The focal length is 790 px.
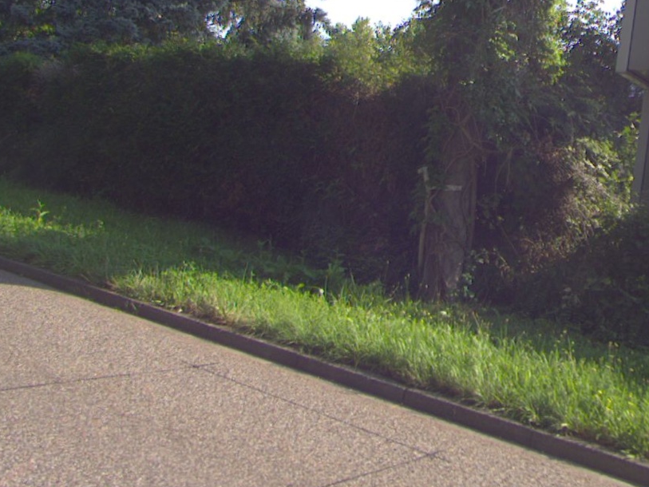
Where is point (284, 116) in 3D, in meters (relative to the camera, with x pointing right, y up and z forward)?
(-0.53, 1.71, 11.22)

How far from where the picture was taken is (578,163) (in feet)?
25.3

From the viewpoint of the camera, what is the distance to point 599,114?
849 cm

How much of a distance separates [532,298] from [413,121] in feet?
8.86

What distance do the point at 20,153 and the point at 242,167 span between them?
6.53 m

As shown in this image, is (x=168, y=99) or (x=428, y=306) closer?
(x=428, y=306)

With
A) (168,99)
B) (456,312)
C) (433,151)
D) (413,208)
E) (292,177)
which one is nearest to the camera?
(456,312)

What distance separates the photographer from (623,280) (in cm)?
763

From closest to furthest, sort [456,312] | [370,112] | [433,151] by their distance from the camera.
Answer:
[456,312], [433,151], [370,112]

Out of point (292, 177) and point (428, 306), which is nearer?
point (428, 306)

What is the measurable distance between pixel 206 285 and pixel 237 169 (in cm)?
459

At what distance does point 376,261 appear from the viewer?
924 cm

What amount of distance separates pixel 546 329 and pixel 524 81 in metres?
2.72

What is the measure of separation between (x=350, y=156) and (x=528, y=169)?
3031 mm

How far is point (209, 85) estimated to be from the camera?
1224cm

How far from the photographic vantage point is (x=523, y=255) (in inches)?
338

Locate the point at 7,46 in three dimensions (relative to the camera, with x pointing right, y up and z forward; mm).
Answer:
(-6456, 3971, 17674)

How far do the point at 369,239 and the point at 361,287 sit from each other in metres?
1.59

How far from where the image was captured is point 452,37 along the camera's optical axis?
8.45m

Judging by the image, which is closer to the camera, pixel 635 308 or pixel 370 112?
pixel 635 308

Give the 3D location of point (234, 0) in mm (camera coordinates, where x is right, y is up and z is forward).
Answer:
(-2070, 5506, 18892)

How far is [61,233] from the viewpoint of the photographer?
9365 mm

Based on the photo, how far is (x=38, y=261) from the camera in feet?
28.5
